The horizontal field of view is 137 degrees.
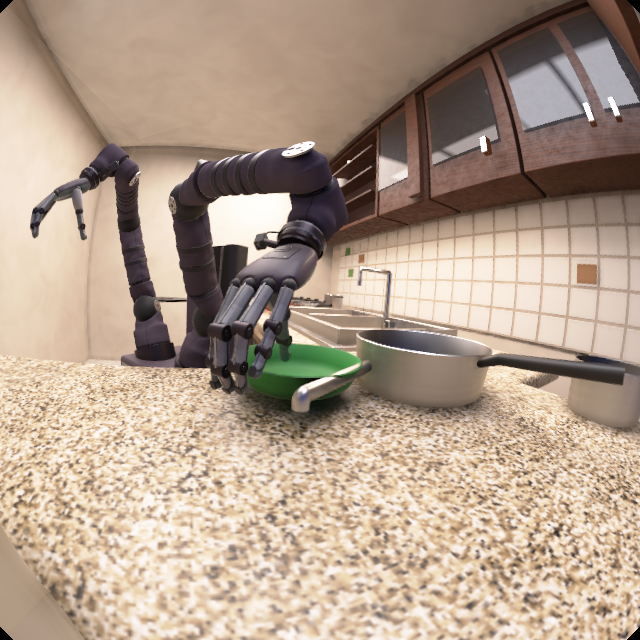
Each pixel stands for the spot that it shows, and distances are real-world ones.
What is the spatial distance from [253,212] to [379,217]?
1.936m

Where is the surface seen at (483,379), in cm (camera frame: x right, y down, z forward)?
(27.1, 9.9, 37.9)

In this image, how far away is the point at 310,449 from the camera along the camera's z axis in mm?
250

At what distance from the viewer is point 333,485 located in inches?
7.67

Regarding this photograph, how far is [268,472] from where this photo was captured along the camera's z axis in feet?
0.673

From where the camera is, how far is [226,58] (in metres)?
1.350

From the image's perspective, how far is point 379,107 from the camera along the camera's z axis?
2.041m

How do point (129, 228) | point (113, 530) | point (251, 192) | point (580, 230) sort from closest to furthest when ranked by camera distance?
point (113, 530) → point (251, 192) → point (129, 228) → point (580, 230)

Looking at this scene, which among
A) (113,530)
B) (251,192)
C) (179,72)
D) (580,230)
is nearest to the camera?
(113,530)

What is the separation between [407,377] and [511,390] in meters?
0.274

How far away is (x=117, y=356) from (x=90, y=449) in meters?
3.704

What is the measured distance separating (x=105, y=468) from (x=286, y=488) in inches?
6.38

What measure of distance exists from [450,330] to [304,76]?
2.391m

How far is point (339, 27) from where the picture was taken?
1.060 metres

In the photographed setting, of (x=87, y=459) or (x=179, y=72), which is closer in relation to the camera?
(x=87, y=459)

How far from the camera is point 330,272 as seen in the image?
386.3cm

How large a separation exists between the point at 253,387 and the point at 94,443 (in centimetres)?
21.6

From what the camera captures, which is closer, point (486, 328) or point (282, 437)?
point (282, 437)

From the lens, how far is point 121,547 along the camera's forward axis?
0.288 feet

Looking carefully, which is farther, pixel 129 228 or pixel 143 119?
pixel 143 119

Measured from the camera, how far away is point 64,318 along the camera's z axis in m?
2.044

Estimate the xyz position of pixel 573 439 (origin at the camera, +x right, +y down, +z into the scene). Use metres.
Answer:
(0.343, 0.162, 0.218)

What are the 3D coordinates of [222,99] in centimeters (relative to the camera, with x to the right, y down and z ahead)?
(-99.1, -224.0, 193.6)
